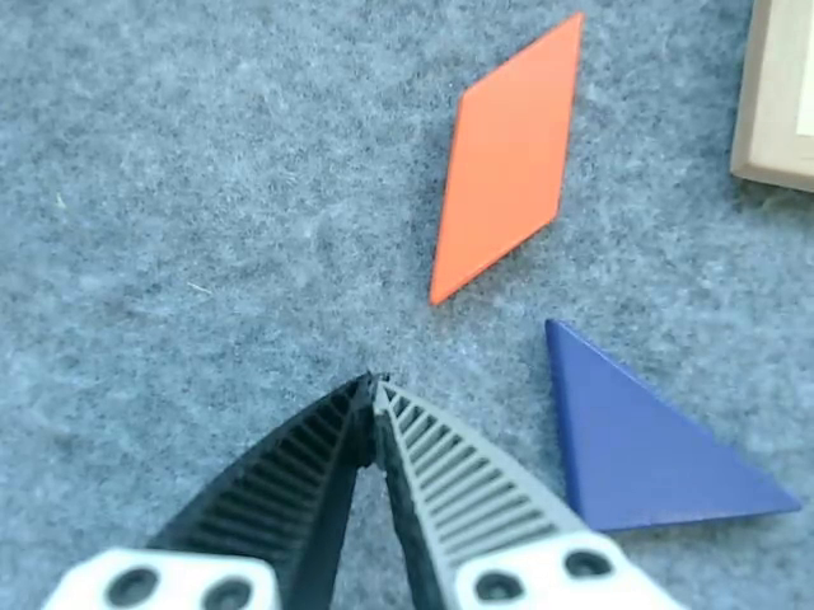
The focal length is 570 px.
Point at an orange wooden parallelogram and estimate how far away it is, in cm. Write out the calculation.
Location: (509, 153)
Edges: (450, 150), (563, 167)
Size in the image = sqrt((563 - 450)**2 + (167 - 150)**2) = 114 px
Real size ~ 2.5 cm
Depth = focal length * real size / size in the image = 570 * 2.5 / 114 = 12.5 cm
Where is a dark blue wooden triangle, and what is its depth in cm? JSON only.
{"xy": [642, 439], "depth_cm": 12.1}
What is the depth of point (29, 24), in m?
0.140
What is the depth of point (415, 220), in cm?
13.4
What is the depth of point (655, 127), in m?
0.135
